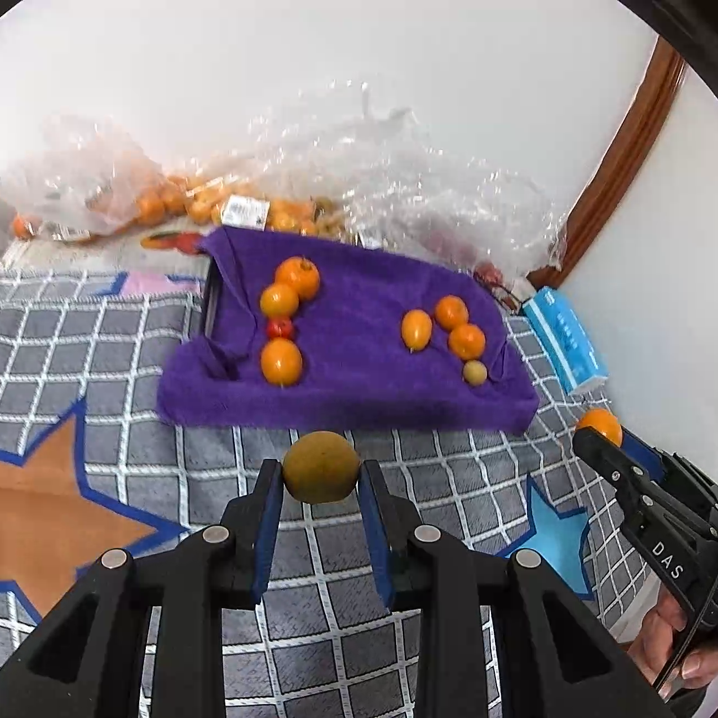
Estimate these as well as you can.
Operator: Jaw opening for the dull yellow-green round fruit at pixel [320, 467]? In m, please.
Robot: 0.026m.
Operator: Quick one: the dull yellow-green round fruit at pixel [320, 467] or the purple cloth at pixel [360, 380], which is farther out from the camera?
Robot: The purple cloth.
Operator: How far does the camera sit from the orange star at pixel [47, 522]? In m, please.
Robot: 0.152m.
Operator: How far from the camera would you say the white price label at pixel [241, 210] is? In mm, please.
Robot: 360mm.
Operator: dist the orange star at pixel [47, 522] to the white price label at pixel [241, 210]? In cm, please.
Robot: 36.9cm.
